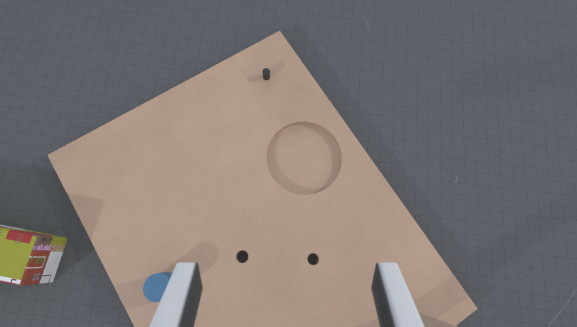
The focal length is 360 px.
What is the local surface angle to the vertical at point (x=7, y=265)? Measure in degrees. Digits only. 90
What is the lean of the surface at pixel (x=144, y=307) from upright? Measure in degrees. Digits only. 90
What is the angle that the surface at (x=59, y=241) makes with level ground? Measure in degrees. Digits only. 89
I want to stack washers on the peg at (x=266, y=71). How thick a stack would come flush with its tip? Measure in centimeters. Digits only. 0.7
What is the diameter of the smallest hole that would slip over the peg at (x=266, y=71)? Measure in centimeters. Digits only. 0.5
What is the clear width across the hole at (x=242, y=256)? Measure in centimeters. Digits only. 0.7
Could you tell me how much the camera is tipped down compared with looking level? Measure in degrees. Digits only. 75
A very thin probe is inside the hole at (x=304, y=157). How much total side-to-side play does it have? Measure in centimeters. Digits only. 4.9
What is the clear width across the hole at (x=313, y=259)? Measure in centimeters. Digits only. 0.7
